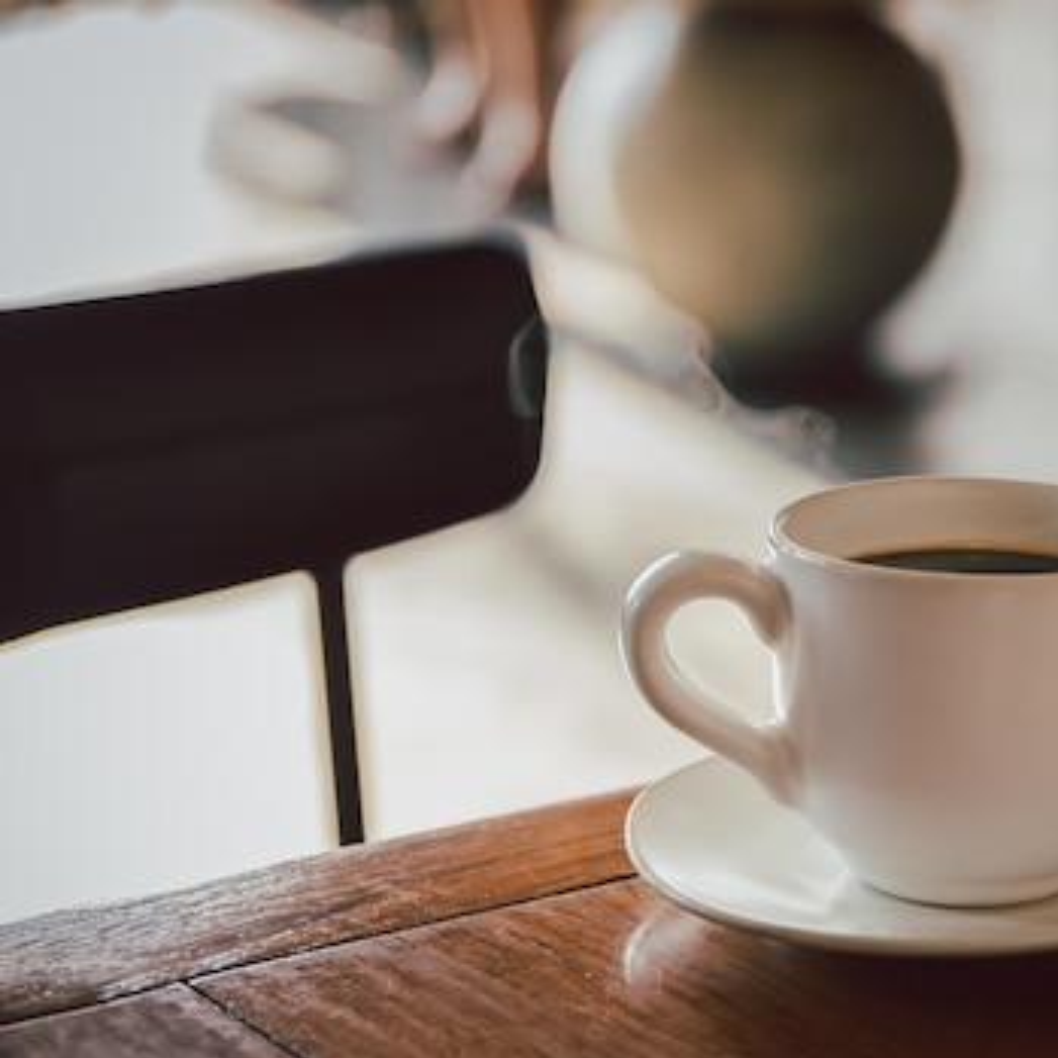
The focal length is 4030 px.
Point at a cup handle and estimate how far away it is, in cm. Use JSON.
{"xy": [683, 689], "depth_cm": 91.2}
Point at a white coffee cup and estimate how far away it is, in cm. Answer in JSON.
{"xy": [941, 677], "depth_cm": 87.8}
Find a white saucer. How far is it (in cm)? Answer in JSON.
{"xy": [838, 910], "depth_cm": 90.1}
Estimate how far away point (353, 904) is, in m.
0.936
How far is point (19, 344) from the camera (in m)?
1.083
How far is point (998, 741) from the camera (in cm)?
88.2
